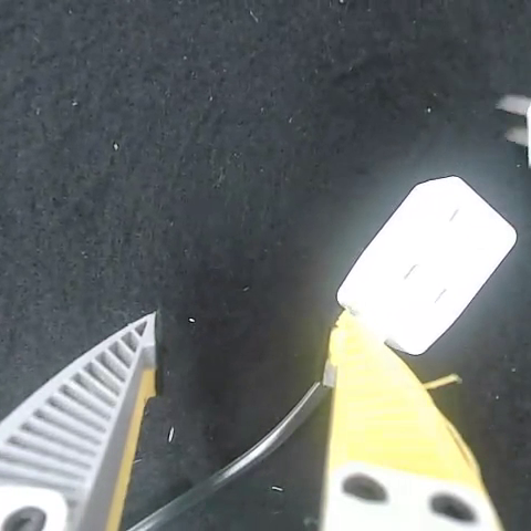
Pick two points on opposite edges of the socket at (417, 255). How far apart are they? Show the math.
Real size ≈ 3.3 cm
Edge pixels: (382, 228), (471, 299)
Size in the image = √((471 − 382)² + (299 − 228)²) = 114 px
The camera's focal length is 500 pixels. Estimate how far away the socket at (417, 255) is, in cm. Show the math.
Depth = focal length × real size / size in the image = 500 × 3.3 / 114 = 14.5 cm
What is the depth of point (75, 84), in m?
0.155
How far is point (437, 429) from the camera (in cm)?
9.2
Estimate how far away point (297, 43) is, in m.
0.166
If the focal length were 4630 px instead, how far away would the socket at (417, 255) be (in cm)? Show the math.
Depth = focal length × real size / size in the image = 4630 × 3.3 / 114 = 134.0 cm
